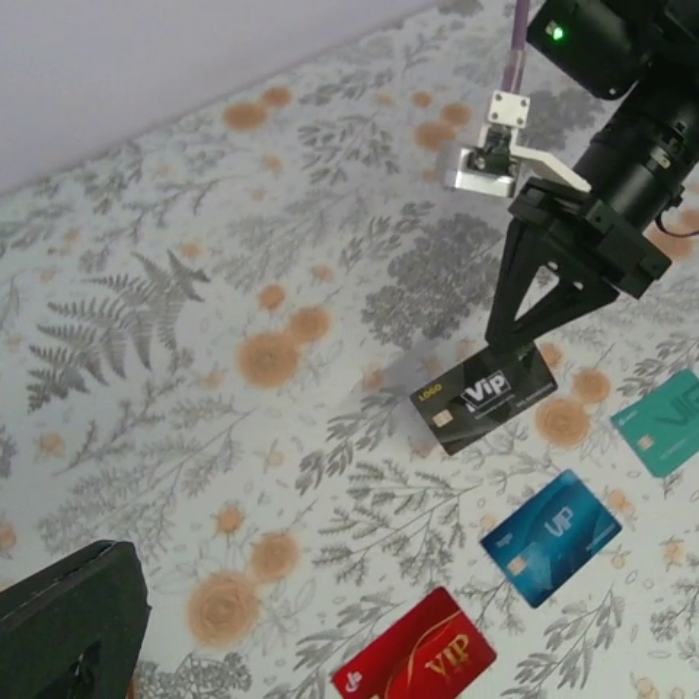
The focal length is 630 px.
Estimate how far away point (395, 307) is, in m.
0.499
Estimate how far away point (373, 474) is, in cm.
42.9
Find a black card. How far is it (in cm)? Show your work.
Position in the image: (487, 389)
Edges: (430, 426), (541, 356)
Apparent size = √((541 − 430)² + (426 − 356)²) = 131 px
Physical size ≈ 8.4 cm
Depth = focal length × physical size ÷ apparent size = 630 × 8.4 ÷ 131 = 40.4 cm
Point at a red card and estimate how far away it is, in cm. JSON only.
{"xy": [423, 661], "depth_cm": 37.2}
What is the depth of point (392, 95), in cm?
62.8
